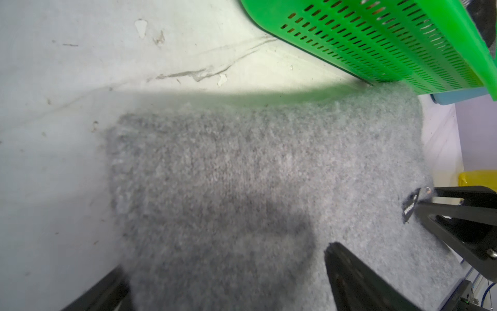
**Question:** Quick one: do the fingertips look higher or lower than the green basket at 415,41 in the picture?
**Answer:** lower

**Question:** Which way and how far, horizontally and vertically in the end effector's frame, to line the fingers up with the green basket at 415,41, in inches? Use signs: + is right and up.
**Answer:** (5.0, 3.9)

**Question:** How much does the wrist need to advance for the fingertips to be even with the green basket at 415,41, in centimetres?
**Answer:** 9.0

